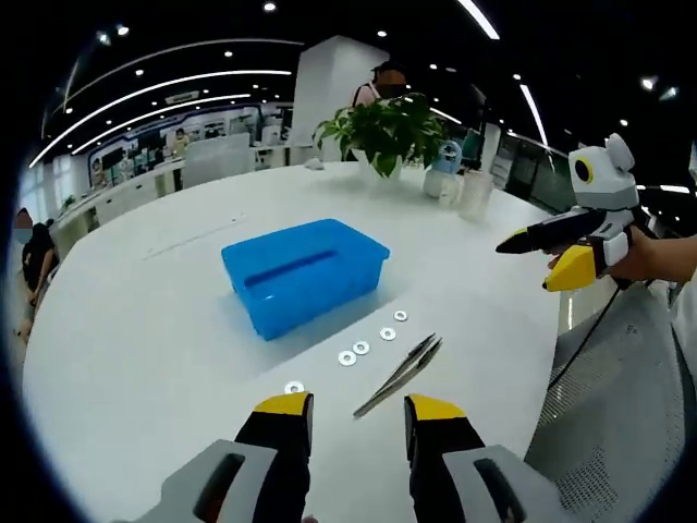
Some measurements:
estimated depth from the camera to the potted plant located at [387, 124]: 494mm
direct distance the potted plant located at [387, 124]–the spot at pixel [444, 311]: 498mm
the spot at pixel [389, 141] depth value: 536mm
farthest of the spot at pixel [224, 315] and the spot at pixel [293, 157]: the spot at pixel [293, 157]
